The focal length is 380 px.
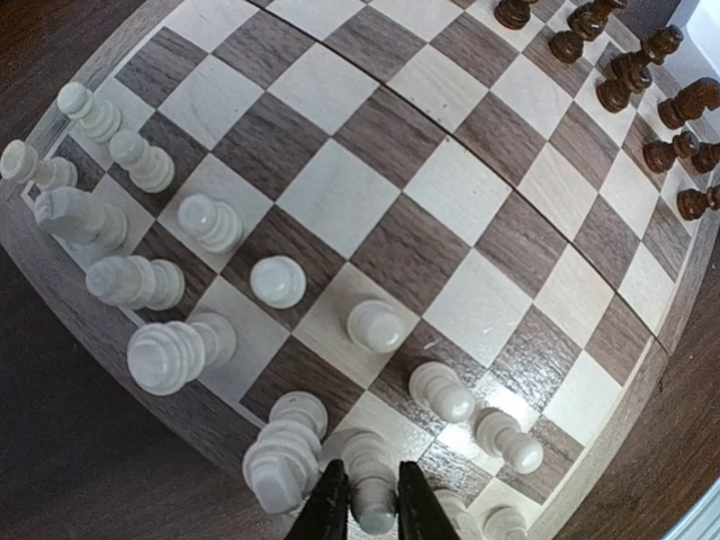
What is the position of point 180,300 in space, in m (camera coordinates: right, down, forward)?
(-0.063, 0.007, 0.115)

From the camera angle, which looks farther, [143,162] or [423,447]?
[423,447]

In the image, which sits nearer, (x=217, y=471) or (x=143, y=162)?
(x=143, y=162)

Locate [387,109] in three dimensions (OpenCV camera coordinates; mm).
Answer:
(6, -61, 125)

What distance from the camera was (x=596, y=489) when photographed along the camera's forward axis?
0.513 ft

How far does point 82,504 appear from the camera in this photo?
0.126m

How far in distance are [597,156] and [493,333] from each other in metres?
0.090

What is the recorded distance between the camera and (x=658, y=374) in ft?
0.443

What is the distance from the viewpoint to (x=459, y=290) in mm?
125

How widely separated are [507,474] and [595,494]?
0.085 m

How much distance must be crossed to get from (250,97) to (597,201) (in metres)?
0.141

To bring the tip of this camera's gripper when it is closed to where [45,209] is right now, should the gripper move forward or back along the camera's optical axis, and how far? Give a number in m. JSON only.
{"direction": "back", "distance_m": 0.018}

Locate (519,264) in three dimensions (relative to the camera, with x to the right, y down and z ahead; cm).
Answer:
(5.3, -0.6, 12.8)

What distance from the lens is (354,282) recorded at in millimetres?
121

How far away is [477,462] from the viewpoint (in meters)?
0.124

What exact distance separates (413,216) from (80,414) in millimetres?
167

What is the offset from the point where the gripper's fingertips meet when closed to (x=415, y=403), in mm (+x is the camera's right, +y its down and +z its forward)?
(14, -13, 25)

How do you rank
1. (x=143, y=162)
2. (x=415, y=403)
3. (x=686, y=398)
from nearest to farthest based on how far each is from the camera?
(x=143, y=162) → (x=415, y=403) → (x=686, y=398)

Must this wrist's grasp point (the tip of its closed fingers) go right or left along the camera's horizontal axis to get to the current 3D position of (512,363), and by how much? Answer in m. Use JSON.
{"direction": "right", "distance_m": 0.049}

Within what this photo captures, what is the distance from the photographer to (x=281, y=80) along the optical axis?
12.1 cm

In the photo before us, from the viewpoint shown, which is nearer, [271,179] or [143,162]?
[143,162]

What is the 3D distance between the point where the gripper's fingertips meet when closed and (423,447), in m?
0.034

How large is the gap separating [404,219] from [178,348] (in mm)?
81

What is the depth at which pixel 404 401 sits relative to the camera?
122mm

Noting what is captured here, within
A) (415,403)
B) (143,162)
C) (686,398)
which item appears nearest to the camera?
(143,162)

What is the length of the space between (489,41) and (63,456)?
27.0 centimetres

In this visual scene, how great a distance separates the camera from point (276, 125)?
120mm
